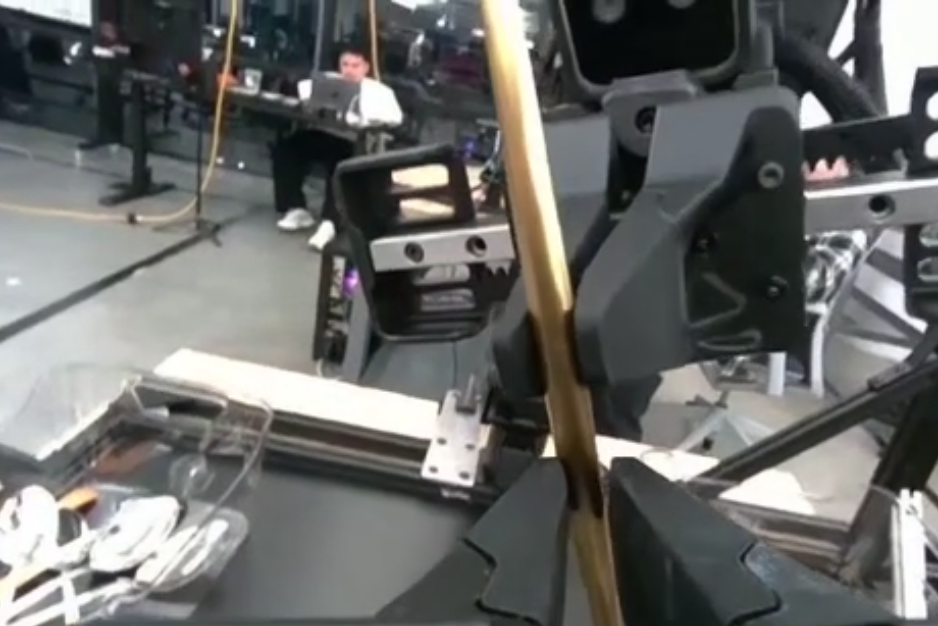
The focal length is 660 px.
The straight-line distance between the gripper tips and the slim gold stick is 0.039 m.
